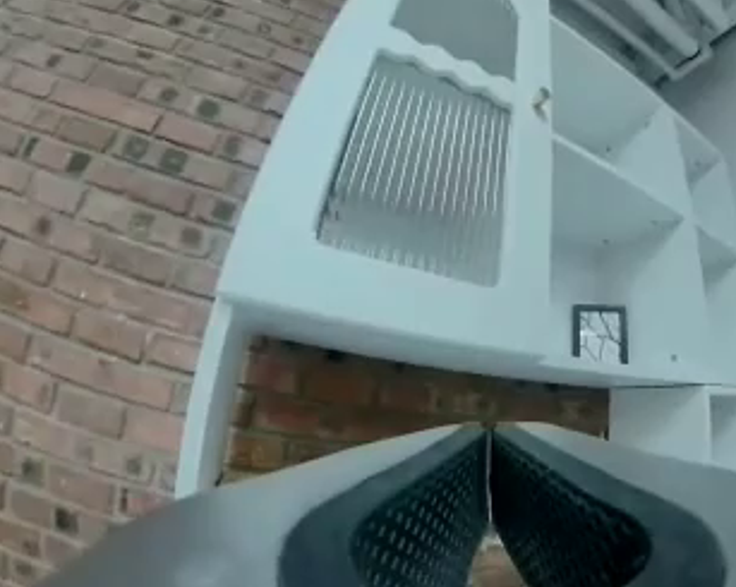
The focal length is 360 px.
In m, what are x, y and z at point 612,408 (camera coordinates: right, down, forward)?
(0.478, 0.253, 0.615)

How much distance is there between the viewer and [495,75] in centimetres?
39.2

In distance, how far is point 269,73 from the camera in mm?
655

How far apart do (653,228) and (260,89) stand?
32.59 inches

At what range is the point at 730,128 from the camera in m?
0.823

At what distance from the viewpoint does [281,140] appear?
307mm

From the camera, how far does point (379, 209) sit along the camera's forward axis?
0.328 metres

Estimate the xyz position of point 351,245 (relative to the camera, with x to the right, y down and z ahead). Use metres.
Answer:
(-0.015, -0.041, 0.315)

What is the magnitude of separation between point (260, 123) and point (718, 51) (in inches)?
70.61

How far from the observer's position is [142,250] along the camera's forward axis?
1.804 ft

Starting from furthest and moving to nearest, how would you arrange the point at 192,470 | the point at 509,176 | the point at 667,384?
1. the point at 667,384
2. the point at 509,176
3. the point at 192,470

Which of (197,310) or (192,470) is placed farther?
(197,310)

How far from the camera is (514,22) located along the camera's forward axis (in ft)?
1.426

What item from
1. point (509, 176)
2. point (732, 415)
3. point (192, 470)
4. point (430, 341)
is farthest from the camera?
point (732, 415)

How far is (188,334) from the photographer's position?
54.8cm

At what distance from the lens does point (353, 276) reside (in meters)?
0.303

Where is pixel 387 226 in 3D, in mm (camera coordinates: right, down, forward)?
(16, -60, 326)

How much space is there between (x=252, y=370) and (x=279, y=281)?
1.052 ft

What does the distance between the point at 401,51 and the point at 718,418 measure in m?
0.953

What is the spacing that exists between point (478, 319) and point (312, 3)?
2.747 ft

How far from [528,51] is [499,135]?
7.11 inches

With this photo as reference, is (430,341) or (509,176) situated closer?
(430,341)

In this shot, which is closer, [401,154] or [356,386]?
[401,154]
